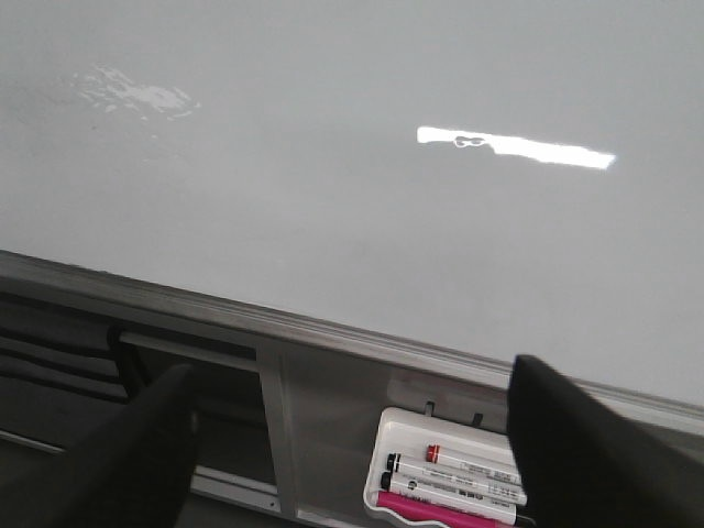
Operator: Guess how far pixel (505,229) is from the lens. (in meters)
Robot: Approx. 0.317 m.
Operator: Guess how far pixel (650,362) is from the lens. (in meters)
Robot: Approx. 0.319 m.
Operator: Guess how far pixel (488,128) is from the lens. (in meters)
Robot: Approx. 0.306 m.
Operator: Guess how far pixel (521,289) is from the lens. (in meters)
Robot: Approx. 0.324 m.
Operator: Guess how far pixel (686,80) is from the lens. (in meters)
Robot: Approx. 0.279 m.
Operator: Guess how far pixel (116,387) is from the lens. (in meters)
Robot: Approx. 0.537 m.
